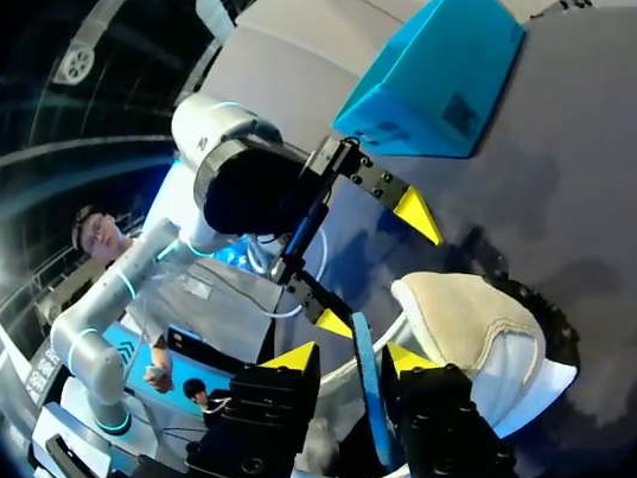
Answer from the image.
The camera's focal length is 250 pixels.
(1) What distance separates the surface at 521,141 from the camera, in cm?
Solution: 18.1 cm
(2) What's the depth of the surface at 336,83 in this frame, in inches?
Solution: 57.5 in
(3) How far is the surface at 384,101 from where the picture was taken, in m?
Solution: 0.256 m
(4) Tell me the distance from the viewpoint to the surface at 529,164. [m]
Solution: 0.164 m
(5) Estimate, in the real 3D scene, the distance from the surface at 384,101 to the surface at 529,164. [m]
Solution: 0.176 m
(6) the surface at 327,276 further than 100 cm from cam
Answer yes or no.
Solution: no
